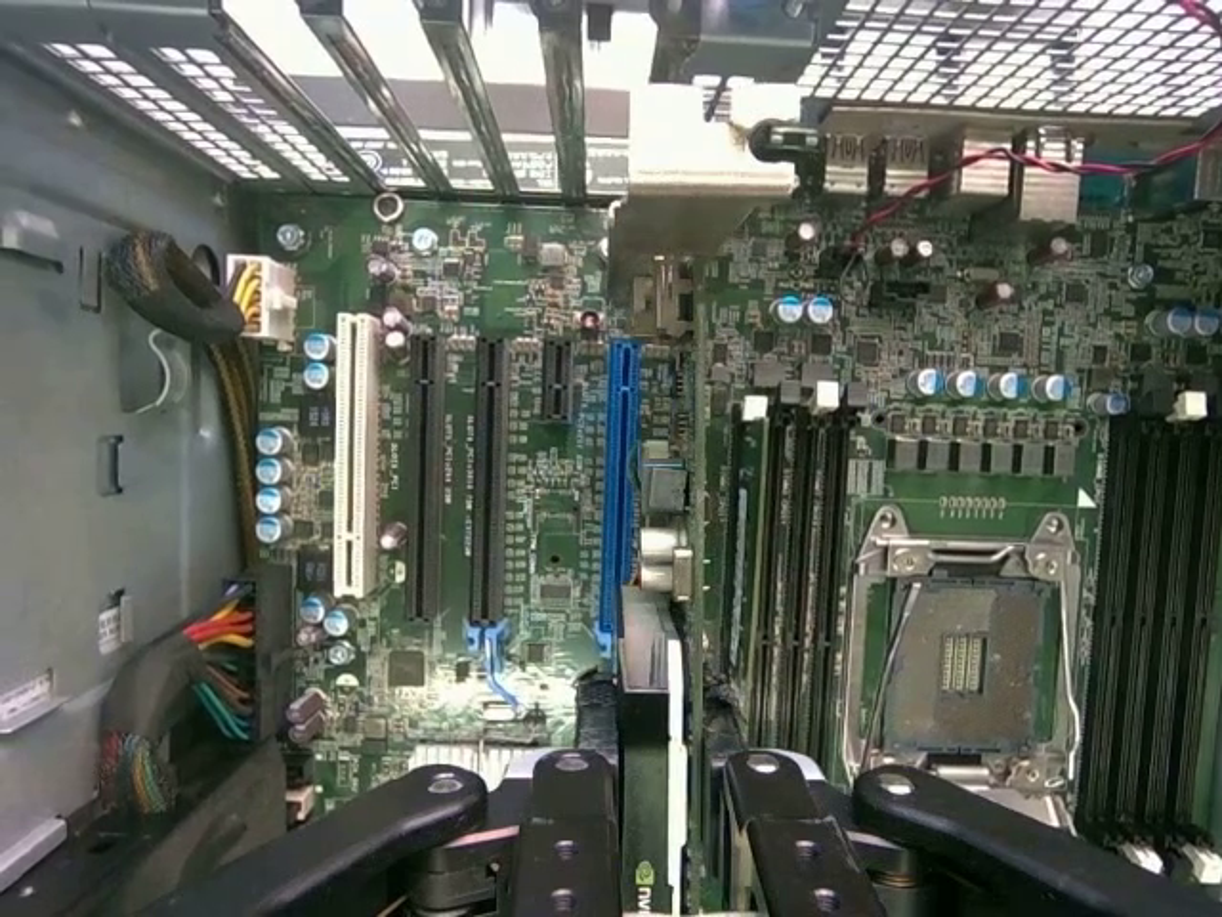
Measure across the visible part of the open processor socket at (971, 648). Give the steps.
True span ≈ 7.5 cm
Edge pixels: (846, 644), (1069, 652)
Apparent span = √((1069 - 846)² + (652 - 644)²) = 223 px
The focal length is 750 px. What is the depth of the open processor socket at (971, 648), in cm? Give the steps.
Distance from the camera = focal length · true span / apparent span = 750 · 7.5 / 223 = 25.2 cm
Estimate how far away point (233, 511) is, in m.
0.236
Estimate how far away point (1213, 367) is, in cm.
24.3
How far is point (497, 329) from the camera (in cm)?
23.7
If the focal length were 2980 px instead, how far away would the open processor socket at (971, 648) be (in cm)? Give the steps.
Distance from the camera = focal length · true span / apparent span = 2980 · 7.5 / 223 = 100.2 cm
